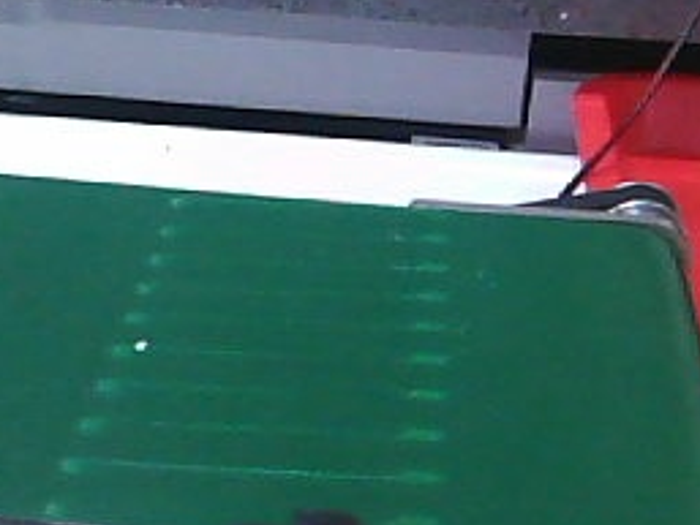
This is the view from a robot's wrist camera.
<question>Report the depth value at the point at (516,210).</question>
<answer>approx. 15.3 in</answer>
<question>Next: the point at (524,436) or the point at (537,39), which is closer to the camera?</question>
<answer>the point at (524,436)</answer>
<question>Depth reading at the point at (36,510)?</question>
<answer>approx. 10.6 in</answer>
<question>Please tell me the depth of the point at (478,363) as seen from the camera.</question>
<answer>approx. 12.7 in</answer>
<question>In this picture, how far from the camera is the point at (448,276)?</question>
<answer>approx. 14.0 in</answer>
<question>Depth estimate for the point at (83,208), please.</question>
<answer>approx. 14.9 in</answer>
